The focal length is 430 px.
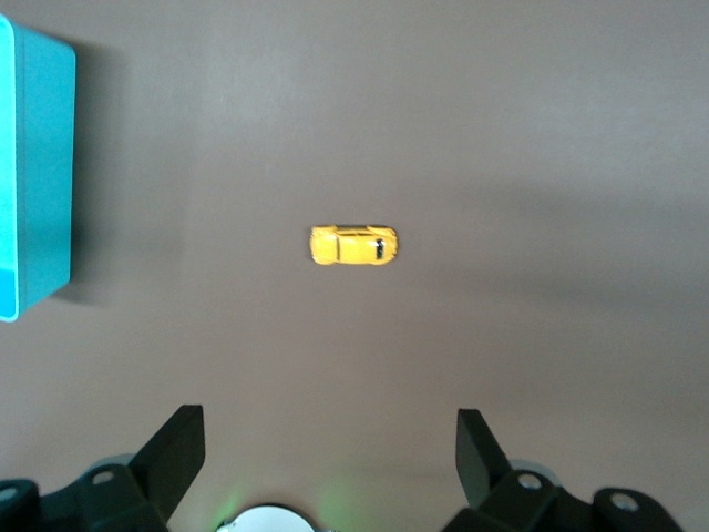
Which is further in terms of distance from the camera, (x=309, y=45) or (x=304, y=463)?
(x=304, y=463)

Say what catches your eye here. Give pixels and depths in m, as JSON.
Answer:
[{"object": "yellow beetle car", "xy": [355, 245], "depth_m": 0.525}]

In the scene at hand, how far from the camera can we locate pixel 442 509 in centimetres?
67.1

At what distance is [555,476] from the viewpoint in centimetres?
63.9

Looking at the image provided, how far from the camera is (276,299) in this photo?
1.892 feet

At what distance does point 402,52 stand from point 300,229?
0.238 m

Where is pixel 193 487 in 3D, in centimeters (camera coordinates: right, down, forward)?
(-26.4, 34.7, 68.4)

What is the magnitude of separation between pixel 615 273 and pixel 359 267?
1.068 ft

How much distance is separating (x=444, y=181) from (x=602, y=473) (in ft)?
1.642

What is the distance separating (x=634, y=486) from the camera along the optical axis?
25.14 inches

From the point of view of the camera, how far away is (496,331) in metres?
0.574

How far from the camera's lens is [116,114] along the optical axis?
1.685ft

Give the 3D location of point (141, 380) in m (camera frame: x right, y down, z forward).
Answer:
(-0.319, 0.162, 0.627)

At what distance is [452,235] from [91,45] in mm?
480

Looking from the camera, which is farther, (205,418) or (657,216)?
(205,418)

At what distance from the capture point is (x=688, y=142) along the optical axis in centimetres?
49.1

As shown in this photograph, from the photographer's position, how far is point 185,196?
0.540 metres

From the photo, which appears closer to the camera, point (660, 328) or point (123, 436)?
point (660, 328)
